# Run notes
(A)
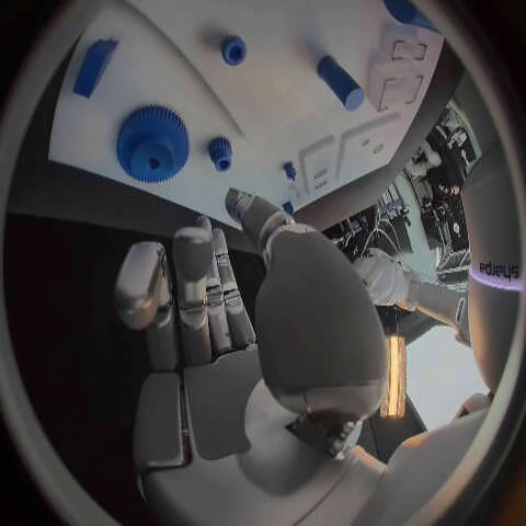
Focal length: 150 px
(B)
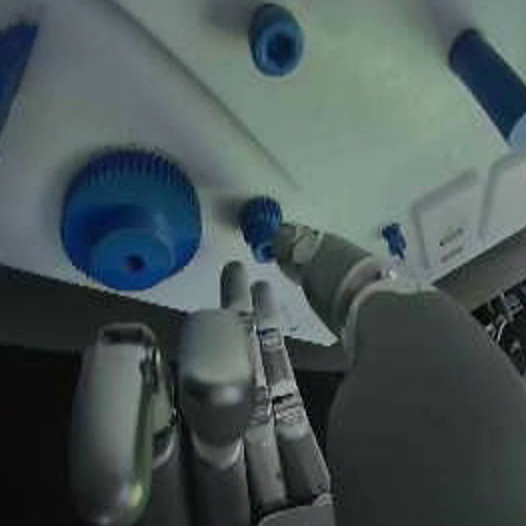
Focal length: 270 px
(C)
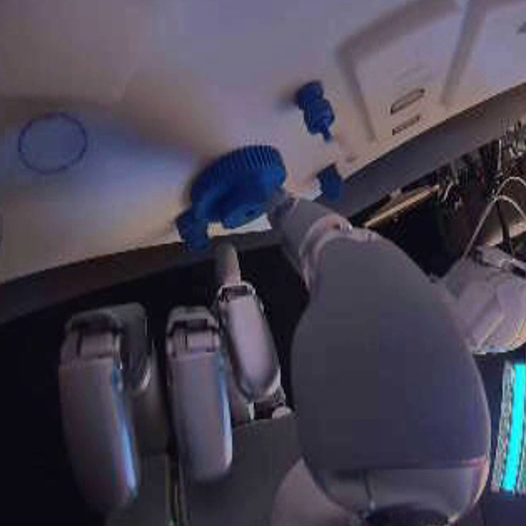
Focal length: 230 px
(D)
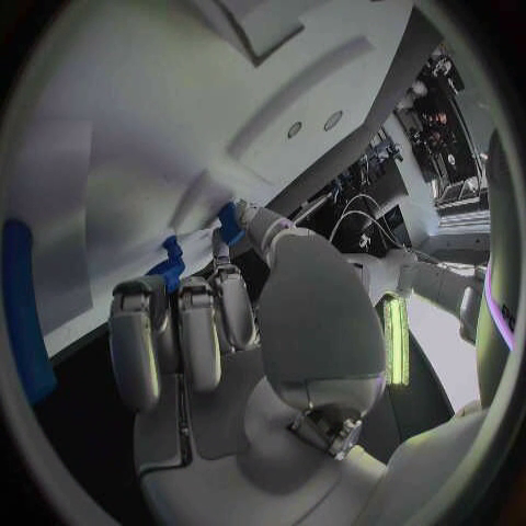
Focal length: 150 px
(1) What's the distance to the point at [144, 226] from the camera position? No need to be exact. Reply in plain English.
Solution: The camera's distance to the point at [144, 226] comes out to 8cm.
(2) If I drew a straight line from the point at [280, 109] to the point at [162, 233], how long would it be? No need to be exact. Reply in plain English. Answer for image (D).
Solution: Between the point at [280, 109] and the point at [162, 233], the distance is 11cm.
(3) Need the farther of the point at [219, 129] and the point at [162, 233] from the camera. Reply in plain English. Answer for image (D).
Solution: When the point at [219, 129] and the point at [162, 233] are compared by camera distance, the farther is the point at [162, 233].
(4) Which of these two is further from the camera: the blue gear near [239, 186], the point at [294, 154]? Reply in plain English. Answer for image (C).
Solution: Checking the blue gear near [239, 186] against the point at [294, 154], the farther from the camera turns out to be the point at [294, 154].
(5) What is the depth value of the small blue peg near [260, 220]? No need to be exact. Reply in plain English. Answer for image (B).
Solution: Seen from the camera, the small blue peg near [260, 220] lies at a depth of 13cm.
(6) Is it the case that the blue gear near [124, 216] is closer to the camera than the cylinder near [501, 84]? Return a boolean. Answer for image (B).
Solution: False
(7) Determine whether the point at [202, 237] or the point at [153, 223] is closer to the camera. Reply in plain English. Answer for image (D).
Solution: Of the point at [202, 237] and the point at [153, 223], the camera is closer to the point at [153, 223].
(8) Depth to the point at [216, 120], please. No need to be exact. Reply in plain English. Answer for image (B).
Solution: Seen from the camera, the point at [216, 120] lies at a depth of 10cm.
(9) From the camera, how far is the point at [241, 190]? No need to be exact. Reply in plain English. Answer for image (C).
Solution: The point at [241, 190] is at a depth of 13cm.
